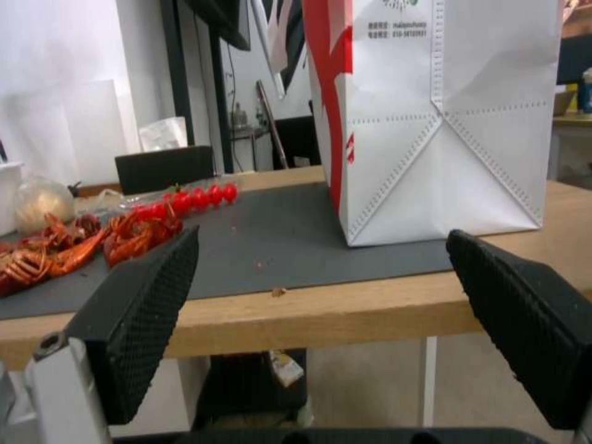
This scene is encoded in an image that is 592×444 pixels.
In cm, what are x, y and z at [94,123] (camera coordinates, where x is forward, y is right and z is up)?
(82.5, -56.6, 20.8)

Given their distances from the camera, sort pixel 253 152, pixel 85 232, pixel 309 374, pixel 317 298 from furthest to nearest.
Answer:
pixel 253 152, pixel 309 374, pixel 85 232, pixel 317 298

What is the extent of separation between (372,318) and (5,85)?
115.1 cm

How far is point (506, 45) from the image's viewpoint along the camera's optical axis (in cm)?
24.8

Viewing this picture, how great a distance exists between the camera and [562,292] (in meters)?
0.080

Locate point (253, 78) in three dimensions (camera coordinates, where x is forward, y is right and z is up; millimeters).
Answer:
(2442, -371, 886)

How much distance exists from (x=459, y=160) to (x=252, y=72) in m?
2.399

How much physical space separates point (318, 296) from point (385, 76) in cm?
15.1

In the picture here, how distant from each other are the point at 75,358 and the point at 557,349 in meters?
0.111

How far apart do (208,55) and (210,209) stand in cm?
92.4

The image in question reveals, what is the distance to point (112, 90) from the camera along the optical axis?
801 millimetres

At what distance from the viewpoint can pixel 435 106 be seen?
0.256m

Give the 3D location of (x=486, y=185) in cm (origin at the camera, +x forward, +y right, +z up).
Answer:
(26.5, 16.6, 2.5)

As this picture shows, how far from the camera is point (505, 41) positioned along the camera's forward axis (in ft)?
0.810

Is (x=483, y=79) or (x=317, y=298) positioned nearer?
(x=317, y=298)

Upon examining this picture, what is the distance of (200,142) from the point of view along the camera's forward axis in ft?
3.689

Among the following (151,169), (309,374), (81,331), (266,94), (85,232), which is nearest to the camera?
(81,331)

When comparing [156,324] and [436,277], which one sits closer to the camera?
[156,324]

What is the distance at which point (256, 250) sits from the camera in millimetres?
300

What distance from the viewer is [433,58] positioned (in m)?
0.250

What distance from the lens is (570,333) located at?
0.230 feet

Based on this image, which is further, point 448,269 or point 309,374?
point 309,374

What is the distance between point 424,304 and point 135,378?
15.4cm
